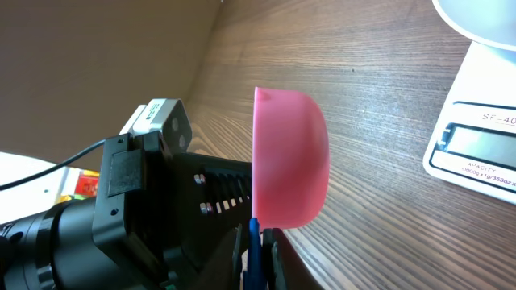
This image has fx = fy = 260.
Relative to the end effector, the pink scoop falls on the right.
The gripper's remaining advance to be level with the scale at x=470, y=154 is 10.2cm.
Lining my fingers up with the scale takes a sideways move of 15.9cm right.
Pointing the TCP at the pink scoop means moving it in the image up.
To be level with the pink scoop, the gripper must still advance 3.1cm.
